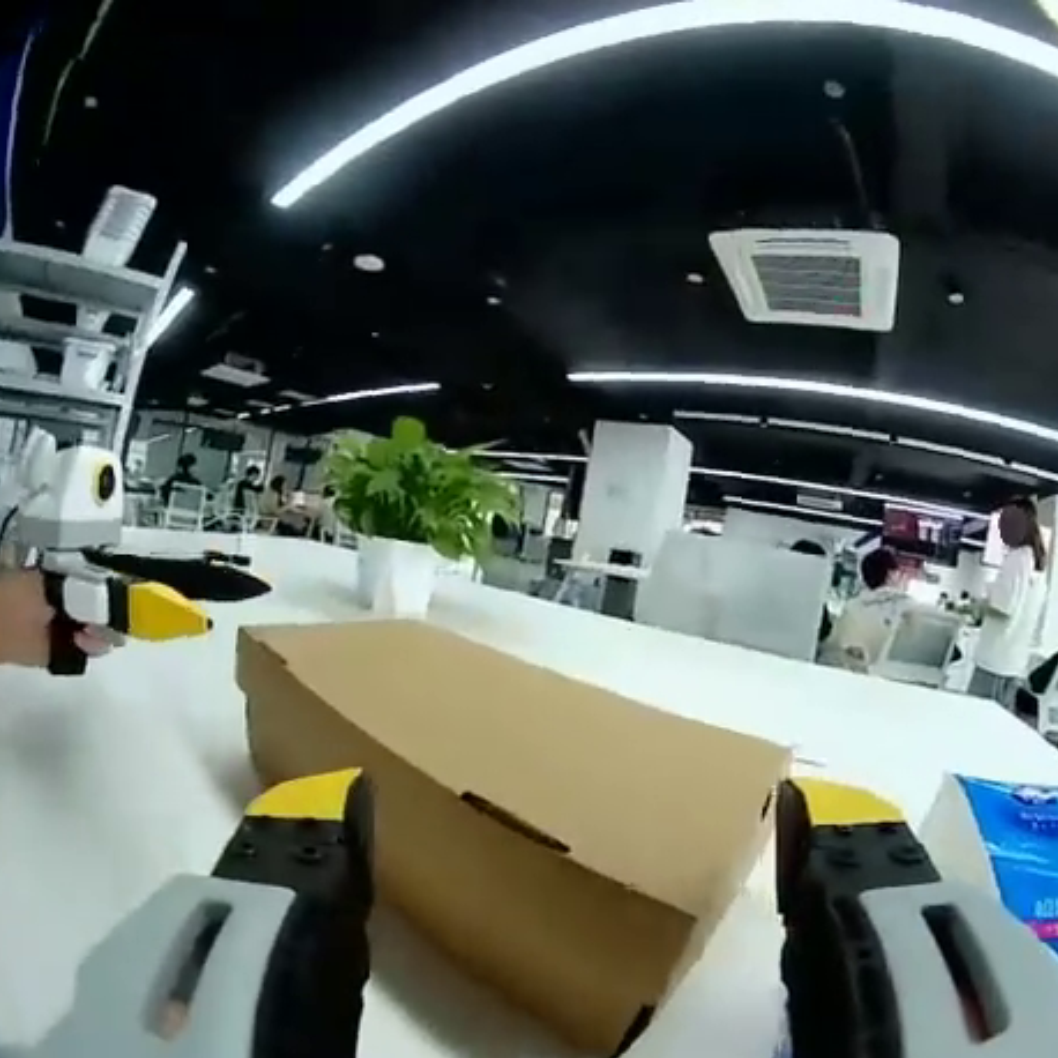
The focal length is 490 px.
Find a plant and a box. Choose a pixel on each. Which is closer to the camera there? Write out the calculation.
Plant: pixel (405, 486), depth ~ 74.8 cm
Box: pixel (574, 830), depth ~ 13.1 cm
Comparison: 13.1 < 74.8
Closer: box
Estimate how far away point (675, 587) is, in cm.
120.9
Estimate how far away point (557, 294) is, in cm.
312.5
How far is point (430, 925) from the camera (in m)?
0.156
